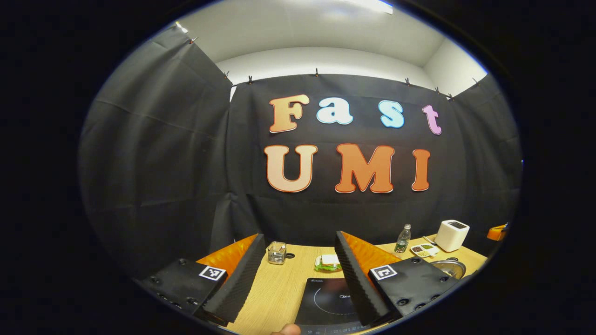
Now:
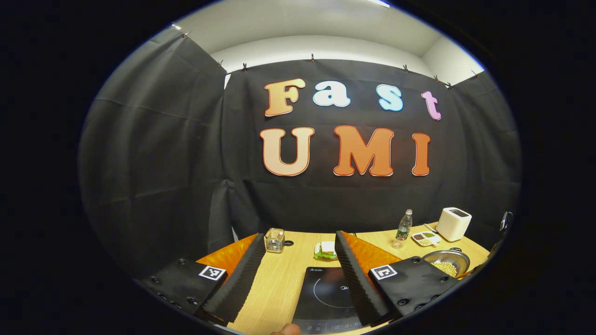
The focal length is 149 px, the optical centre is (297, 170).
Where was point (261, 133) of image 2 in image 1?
[266, 149]
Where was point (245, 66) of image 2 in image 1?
[250, 79]
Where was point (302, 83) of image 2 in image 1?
[306, 100]
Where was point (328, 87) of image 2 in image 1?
[332, 104]
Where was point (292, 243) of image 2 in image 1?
[293, 255]
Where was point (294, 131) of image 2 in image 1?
[298, 148]
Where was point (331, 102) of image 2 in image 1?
[334, 120]
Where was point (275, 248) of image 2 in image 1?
[277, 260]
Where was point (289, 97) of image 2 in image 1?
[293, 113]
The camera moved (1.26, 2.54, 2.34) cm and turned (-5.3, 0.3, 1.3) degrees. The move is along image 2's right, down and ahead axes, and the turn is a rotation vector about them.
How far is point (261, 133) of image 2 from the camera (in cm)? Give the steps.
In image 1: (266, 149)
Lens distortion: too large to triangulate
Estimated depth ≈ 84.3 cm
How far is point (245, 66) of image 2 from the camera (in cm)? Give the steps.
In image 1: (250, 79)
Lens distortion: too large to triangulate
Estimated depth ≈ 81.8 cm
